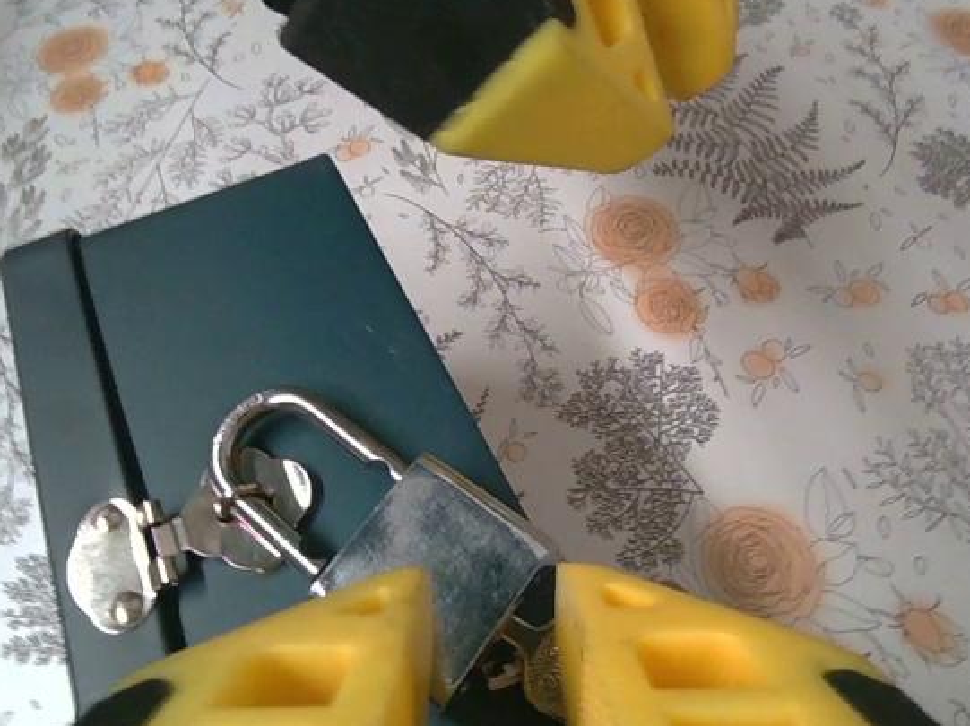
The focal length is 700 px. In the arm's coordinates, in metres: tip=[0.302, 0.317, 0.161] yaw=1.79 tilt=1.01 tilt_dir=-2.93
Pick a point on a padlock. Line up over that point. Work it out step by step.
Padlock: at (436, 547)
Spot straight below the gripper: (494, 611)
Gap right in the picture ≈ -0.008 m
Gap up in the picture ≈ 0.009 m
Picture right, in the arm's axes = (cos(yaw), sin(yaw)) = (cos(1.79), sin(1.79)) = (-0.217, 0.976)
Picture up, in the arm's axes = (-sin(yaw), cos(yaw)) = (-0.976, -0.217)
Move = gap right × picture right + gap up × picture up = -0.008 × (-0.217, 0.976) + 0.009 × (-0.976, -0.217) = (-0.007, -0.010) m
Goal = tip + move = (0.302, 0.317) + (-0.007, -0.010) = (0.295, 0.307) m
Distance to move = √((-0.007)² + (-0.010)²) = 0.012 m
Lined up before moving (within 0.02 m)? 0.012 < 0.02, so yes
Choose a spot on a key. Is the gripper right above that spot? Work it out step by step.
Key: at (533, 676)
Spot straight below the gripper: (494, 611)
Gap right in the picture ≈ 0.005 m
Gap up in the picture ≈ -0.008 m
Picture right, in the arm's axes = (cos(yaw), sin(yaw)) = (cos(1.79), sin(1.79)) = (-0.217, 0.976)
Picture up, in the arm's axes = (-sin(yaw), cos(yaw)) = (-0.976, -0.217)
Move = gap right × picture right + gap up × picture up = 0.005 × (-0.217, 0.976) + (-0.008) × (-0.976, -0.217) = (0.007, 0.007) m
Goal = tip + move = (0.302, 0.317) + (0.007, 0.007) = (0.309, 0.324) m
Distance to move = √(0.007² + 0.007²) = 0.010 m
Lined up (within 0.02 m)? 0.010 < 0.02, so yes
